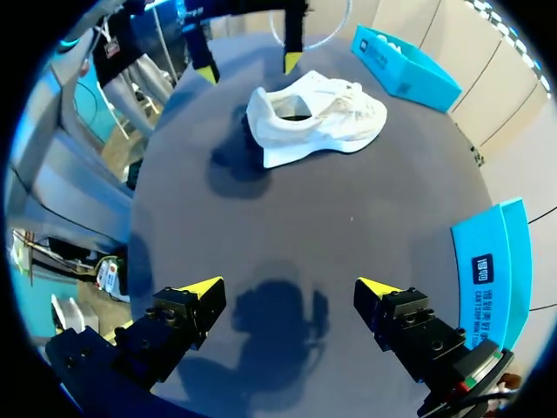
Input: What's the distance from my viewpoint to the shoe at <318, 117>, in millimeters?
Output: 228 millimeters
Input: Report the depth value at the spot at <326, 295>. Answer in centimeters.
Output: 23.8 centimeters
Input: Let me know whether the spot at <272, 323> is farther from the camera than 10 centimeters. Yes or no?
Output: Yes
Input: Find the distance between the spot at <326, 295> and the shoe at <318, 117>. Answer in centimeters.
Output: 24.9 centimeters
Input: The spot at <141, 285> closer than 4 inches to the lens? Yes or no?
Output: No
